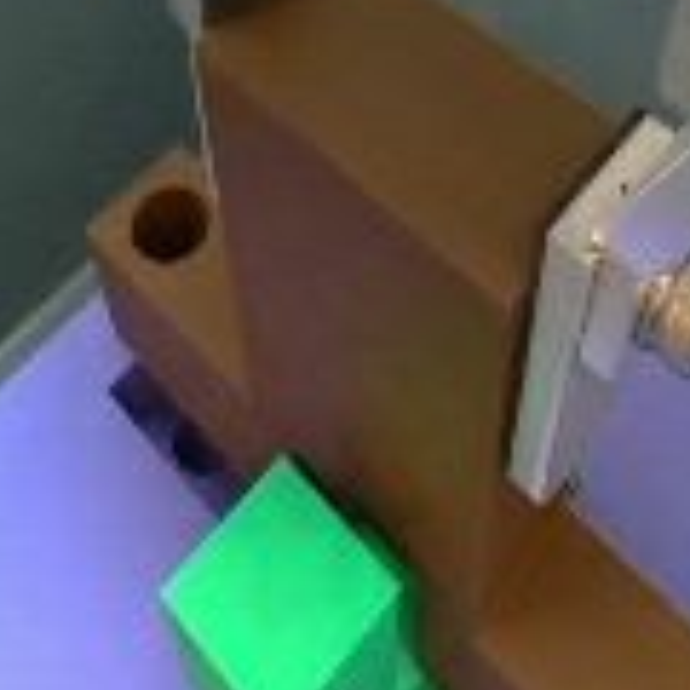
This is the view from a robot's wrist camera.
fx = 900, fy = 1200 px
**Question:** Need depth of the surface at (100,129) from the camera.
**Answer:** 0.336 m

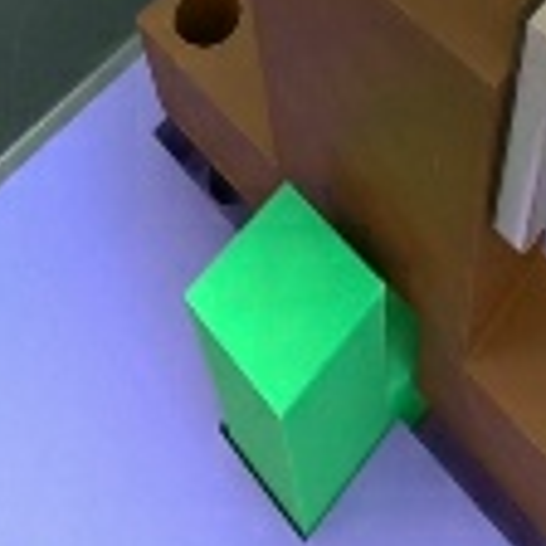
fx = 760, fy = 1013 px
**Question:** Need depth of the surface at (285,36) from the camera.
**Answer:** 0.151 m

